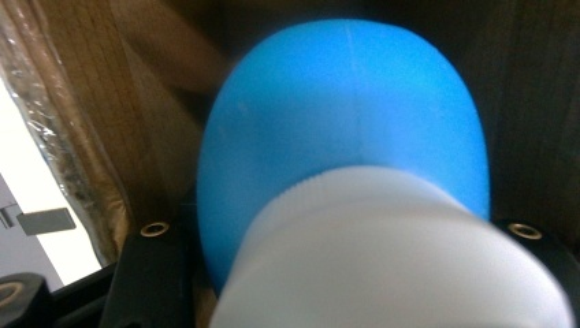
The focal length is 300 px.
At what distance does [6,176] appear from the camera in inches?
9.51

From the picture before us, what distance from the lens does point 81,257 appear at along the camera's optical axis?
27.3 cm

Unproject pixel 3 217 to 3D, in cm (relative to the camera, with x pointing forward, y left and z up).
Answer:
(26.8, 26.0, -4.9)

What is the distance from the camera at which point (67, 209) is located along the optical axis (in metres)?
0.255

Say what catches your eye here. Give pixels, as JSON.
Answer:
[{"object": "white ribbed cap", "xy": [389, 261]}, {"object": "blue rounded bottle", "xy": [342, 115]}]

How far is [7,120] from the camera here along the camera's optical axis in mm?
223

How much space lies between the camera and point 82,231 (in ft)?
0.860

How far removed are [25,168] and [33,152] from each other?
18 millimetres

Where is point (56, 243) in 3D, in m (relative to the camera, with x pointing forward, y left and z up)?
(0.267, 0.212, -0.072)

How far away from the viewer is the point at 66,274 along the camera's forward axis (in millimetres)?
281

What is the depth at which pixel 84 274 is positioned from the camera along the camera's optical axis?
280 mm

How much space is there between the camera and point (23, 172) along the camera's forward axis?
0.787 ft
